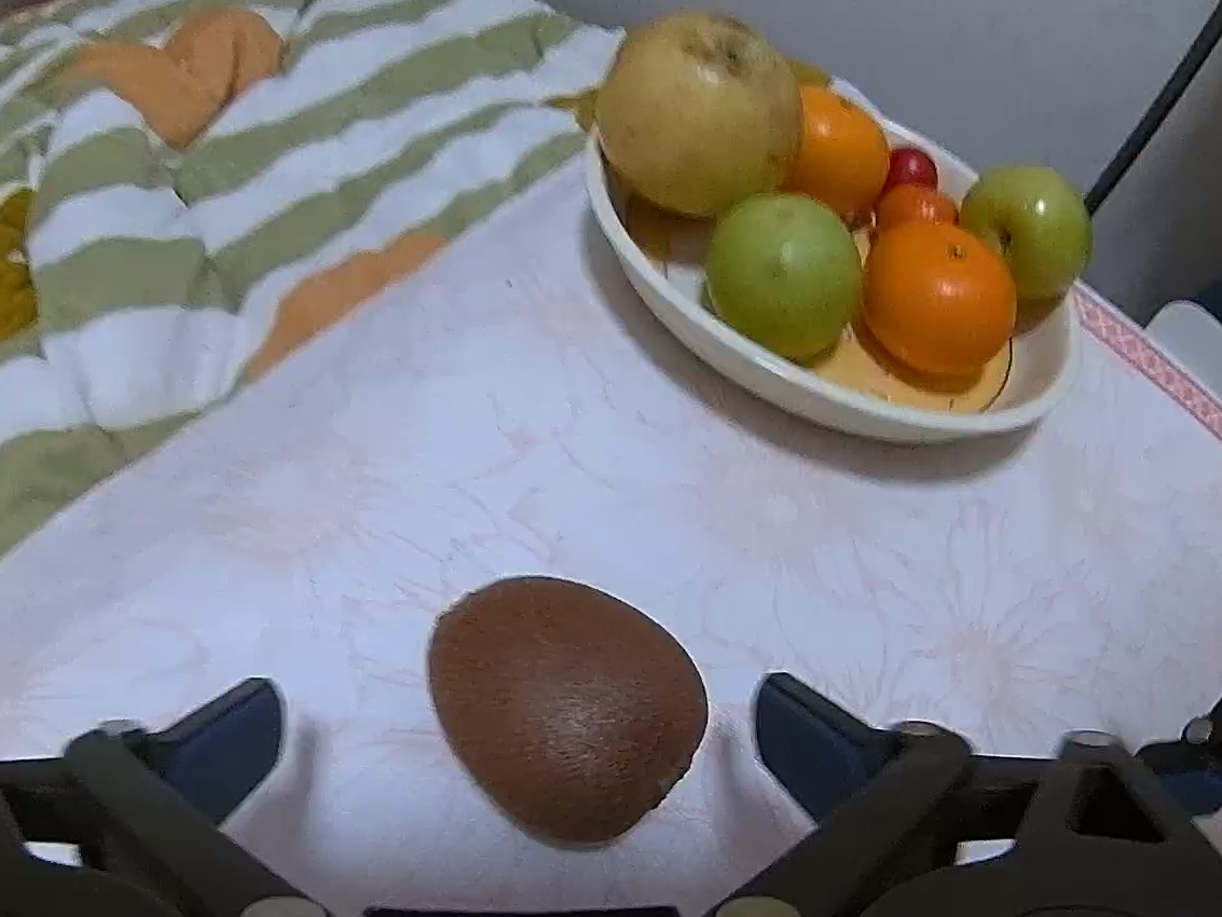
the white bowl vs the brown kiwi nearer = The brown kiwi.
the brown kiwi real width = 59 millimetres.
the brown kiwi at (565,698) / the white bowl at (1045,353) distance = 231 millimetres.
